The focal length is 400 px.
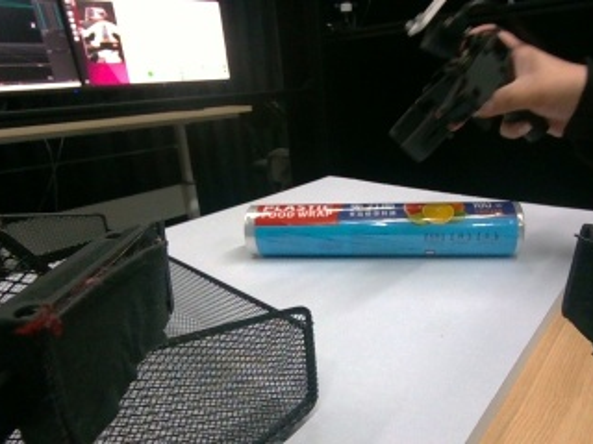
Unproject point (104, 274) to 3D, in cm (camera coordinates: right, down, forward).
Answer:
(-3.2, 0.9, 7.0)

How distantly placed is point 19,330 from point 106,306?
1.5cm

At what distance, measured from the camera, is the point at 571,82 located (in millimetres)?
346

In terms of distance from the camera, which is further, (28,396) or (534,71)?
(534,71)

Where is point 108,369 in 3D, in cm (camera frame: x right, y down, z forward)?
(-3.2, 2.5, 7.1)

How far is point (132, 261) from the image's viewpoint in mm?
77

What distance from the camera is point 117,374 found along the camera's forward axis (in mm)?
75

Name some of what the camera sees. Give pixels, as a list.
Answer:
- roll [384,228]

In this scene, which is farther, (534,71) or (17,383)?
(534,71)

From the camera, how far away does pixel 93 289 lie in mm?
67

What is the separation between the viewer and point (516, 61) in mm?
349

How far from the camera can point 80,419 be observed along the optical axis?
65mm

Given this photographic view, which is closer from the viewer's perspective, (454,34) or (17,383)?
(17,383)

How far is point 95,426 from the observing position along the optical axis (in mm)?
69

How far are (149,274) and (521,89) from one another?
0.379m

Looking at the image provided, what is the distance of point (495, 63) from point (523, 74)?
0.136 feet

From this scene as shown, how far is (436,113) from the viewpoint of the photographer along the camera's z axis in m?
0.342
